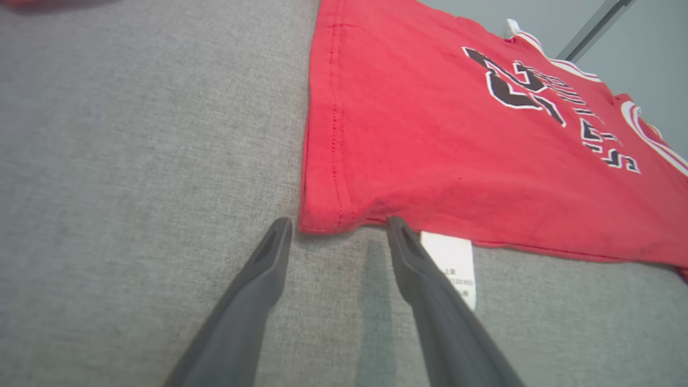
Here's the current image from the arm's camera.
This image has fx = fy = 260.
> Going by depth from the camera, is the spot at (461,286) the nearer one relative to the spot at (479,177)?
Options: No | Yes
Yes
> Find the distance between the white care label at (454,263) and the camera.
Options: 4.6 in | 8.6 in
4.6 in
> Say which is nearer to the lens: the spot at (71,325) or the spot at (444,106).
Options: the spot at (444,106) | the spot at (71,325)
the spot at (71,325)
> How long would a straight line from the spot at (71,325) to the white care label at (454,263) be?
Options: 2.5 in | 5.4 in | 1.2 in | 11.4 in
5.4 in
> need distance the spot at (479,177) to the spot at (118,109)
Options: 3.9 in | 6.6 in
6.6 in
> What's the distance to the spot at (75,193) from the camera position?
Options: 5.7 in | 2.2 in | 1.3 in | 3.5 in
3.5 in
